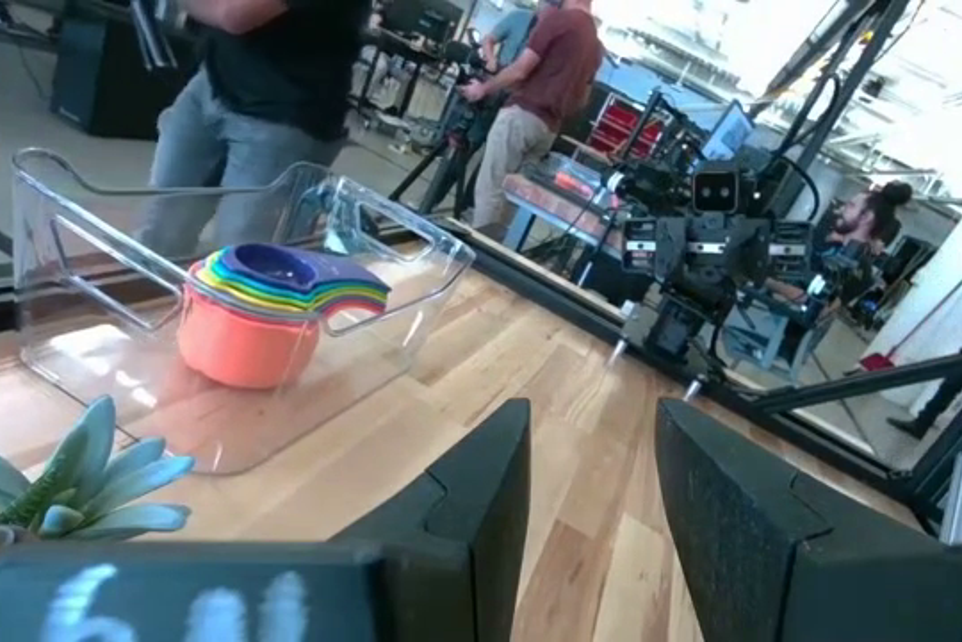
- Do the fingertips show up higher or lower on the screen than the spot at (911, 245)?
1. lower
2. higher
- 1
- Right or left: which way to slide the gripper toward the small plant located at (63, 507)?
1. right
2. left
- 2
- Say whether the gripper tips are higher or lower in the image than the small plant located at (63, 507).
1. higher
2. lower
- 1
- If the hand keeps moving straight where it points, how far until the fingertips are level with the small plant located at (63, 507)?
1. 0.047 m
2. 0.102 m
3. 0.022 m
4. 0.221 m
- 3
